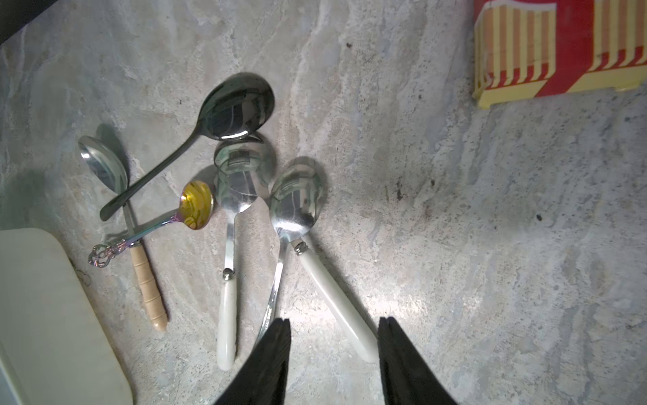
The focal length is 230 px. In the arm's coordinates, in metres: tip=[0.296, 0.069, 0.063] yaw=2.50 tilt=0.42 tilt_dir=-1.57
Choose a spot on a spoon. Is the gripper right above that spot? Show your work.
Spoon: at (237, 108)
Spot straight below the gripper: (352, 268)
Offset right in the picture ≈ -0.080 m
Offset up in the picture ≈ 0.099 m
Picture right, in the arm's axes = (cos(yaw), sin(yaw)) = (cos(2.50), sin(2.50)) = (-0.801, 0.598)
Picture up, in the arm's axes = (-sin(yaw), cos(yaw)) = (-0.598, -0.801)
Move = offset right × picture right + offset up × picture up = -0.080 × (-0.801, 0.598) + 0.099 × (-0.598, -0.801) = (0.005, -0.127) m
Target = tip + move = (0.296, 0.069) + (0.005, -0.127) = (0.301, -0.058) m
Distance to move = √(0.005² + (-0.127)²) = 0.127 m
Lined up (within 0.02 m)? 0.127 ≥ 0.02, so no
